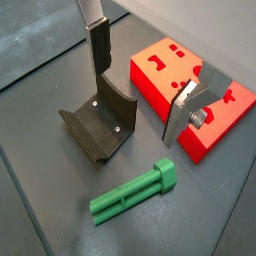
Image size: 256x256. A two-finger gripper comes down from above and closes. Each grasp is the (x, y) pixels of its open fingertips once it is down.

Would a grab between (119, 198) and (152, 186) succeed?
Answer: No

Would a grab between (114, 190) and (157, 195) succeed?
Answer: No

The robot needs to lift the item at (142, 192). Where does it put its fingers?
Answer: [[128, 176], [139, 211]]

